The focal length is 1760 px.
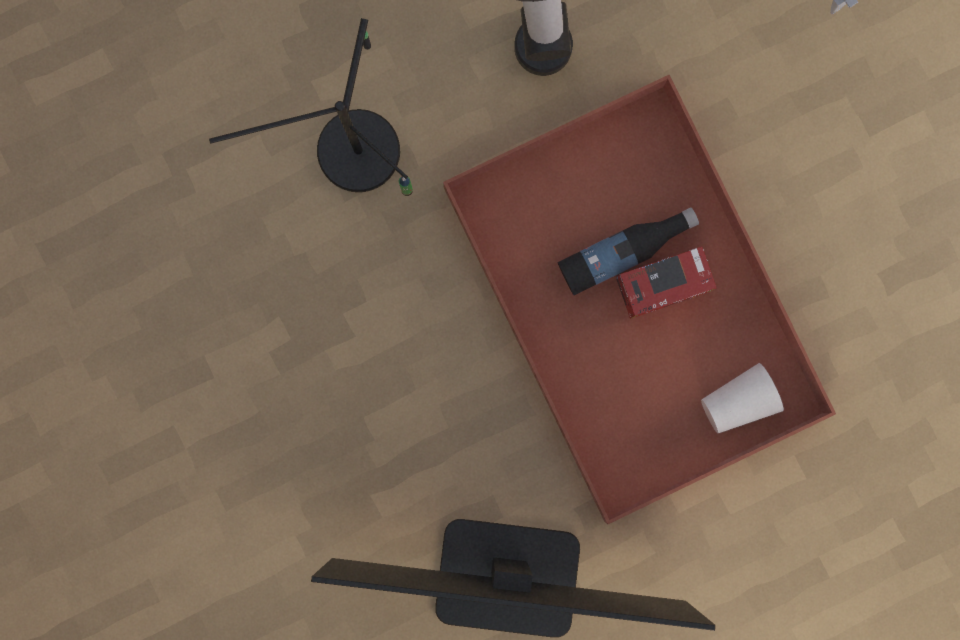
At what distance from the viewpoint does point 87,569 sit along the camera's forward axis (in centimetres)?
283.2

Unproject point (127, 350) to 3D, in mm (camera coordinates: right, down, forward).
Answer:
(-571, 49, 2854)

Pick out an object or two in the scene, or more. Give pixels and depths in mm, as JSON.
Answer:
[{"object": "cup", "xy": [743, 400], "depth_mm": 2770}, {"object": "monitor", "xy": [510, 583], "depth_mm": 2555}]

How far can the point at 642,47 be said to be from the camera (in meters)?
2.887

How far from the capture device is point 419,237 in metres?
2.866

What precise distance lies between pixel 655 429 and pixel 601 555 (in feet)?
0.724

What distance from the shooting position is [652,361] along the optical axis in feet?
9.357

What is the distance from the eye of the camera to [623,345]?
2853 millimetres

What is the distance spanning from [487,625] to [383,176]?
742mm

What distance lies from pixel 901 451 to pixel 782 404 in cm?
23.0

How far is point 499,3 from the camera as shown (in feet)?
9.483

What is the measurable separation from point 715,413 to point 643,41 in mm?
623

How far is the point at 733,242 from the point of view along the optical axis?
112.76 inches

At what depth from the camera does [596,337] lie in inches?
112.37

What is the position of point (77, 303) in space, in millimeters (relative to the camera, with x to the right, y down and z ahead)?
(-653, -27, 2858)
